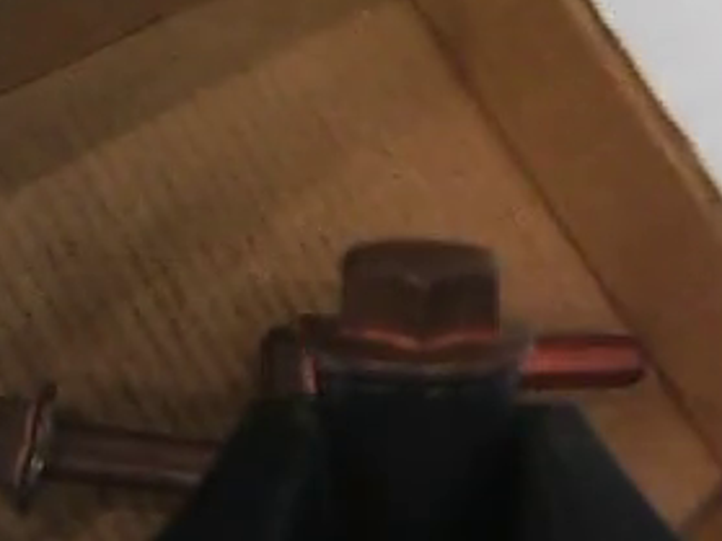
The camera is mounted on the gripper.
### Which one is closer up, the surface at 394,493 or the cardboard box seen at 596,125?
The surface at 394,493

### Tell which is farther away: the surface at 254,84 or the surface at 301,464.
The surface at 254,84

### Is the separation between the surface at 454,55 and the camera under 40 centimeters?
Yes

### So how far away from us is the surface at 16,242 in this picture? (in cm) Roughly is fine.
23 centimeters

### What's farther from the viewpoint: the surface at 187,252 or the surface at 534,500?
The surface at 187,252

### In the actual world, the cardboard box seen at 596,125 is how far from the surface at 301,464? (in cm) Roughly is fine.
15 centimeters

